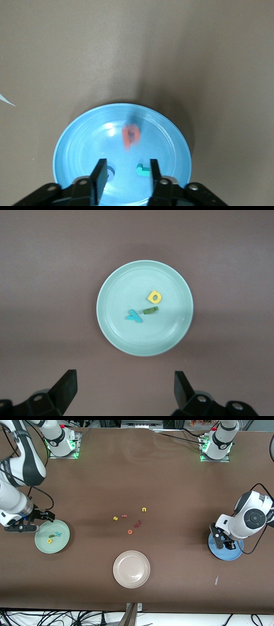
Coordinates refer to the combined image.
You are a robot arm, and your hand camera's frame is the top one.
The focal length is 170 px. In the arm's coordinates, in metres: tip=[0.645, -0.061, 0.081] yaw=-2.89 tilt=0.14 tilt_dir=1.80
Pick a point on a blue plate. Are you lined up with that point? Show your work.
Blue plate: pixel (77, 137)
Spot straight below the gripper: (131, 134)
Gap right in the picture ≈ -0.076 m
Gap up in the picture ≈ 0.000 m
Picture right, in the arm's axes = (cos(yaw), sin(yaw)) = (cos(-2.89), sin(-2.89)) = (-0.969, -0.249)
Picture up, in the arm's axes = (-sin(yaw), cos(yaw)) = (0.249, -0.969)
Move = gap right * picture right + gap up * picture up = -0.076 * (-0.969, -0.249) + 0.000 * (0.249, -0.969) = (0.074, 0.019) m
Target = tip + move = (0.645, -0.061) + (0.074, 0.019) = (0.719, -0.042) m
Distance to move = sqrt(0.074^2 + 0.019^2) = 0.076 m
Lined up (within 0.02 m)? 0.076 >= 0.02, so no
